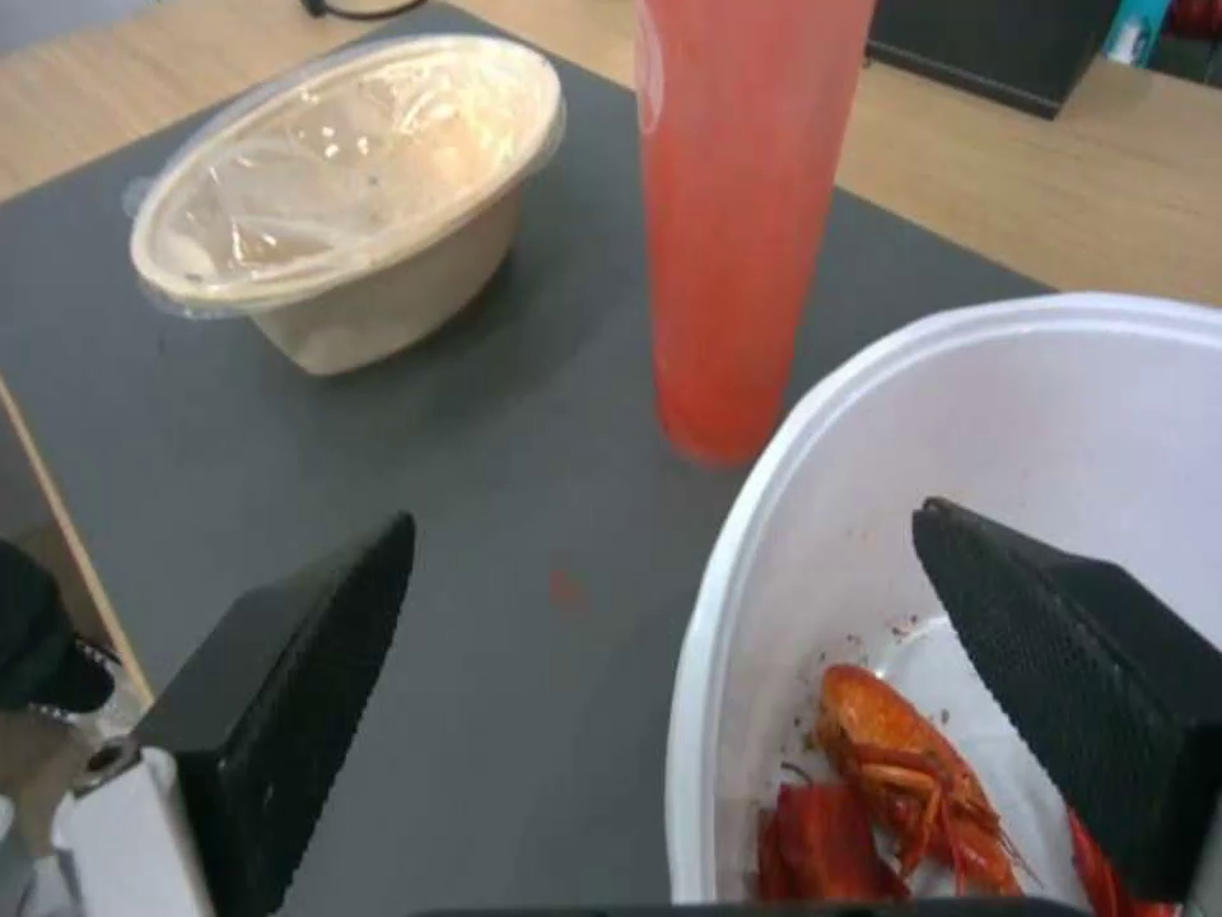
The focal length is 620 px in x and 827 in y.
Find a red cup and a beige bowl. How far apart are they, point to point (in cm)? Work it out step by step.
Red cup: at (738, 217), depth ≈ 19.9 cm
Beige bowl: at (345, 192), depth ≈ 34.2 cm
Difference across the image ≈ 19.6 cm
Depth difference = 34.2 − 19.9 = 14.3 cm
Distance = √(difference across the image² + depth difference²) = √(19.6² + 14.3²) = 24.3 cm
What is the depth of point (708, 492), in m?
0.278
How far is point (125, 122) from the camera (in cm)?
50.4
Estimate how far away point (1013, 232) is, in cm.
37.2
